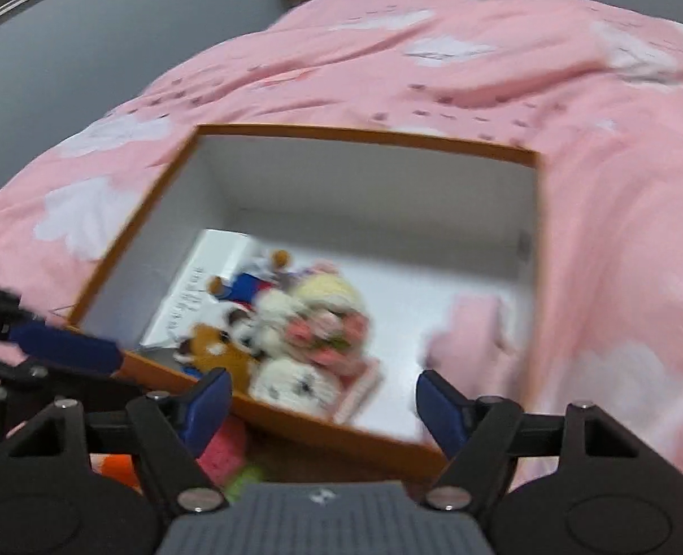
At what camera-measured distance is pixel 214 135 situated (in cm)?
35.0

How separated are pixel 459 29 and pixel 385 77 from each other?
21.1 centimetres

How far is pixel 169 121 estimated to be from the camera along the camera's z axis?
0.585 m

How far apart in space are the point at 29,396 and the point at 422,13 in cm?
87.5

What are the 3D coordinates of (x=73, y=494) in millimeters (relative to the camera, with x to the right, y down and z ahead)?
(-40, 33, 48)

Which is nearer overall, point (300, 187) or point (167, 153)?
point (300, 187)

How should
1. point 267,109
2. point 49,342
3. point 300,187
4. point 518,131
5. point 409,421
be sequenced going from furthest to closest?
point 267,109 → point 518,131 → point 300,187 → point 409,421 → point 49,342

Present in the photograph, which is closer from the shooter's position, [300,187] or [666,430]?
[666,430]

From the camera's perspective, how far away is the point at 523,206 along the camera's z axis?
1.028 ft

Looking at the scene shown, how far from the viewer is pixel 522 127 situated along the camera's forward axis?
439 mm

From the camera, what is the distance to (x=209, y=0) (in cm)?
160.7

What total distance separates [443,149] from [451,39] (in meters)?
0.470

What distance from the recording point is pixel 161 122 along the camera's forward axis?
1.943 feet

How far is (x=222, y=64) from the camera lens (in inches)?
27.68

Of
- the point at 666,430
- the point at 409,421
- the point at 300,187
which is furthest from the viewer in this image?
the point at 300,187

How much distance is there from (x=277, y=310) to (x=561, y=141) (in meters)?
0.355

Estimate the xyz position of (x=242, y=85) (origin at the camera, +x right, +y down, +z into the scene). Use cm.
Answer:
(-16.6, -32.6, 65.0)

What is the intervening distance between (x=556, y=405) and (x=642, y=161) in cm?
22.4

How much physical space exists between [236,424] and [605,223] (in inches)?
12.22

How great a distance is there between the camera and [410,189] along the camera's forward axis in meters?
0.341

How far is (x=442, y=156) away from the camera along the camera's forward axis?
0.303m

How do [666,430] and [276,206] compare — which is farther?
[276,206]

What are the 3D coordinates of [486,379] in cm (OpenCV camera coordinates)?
(7.0, 4.9, 19.3)
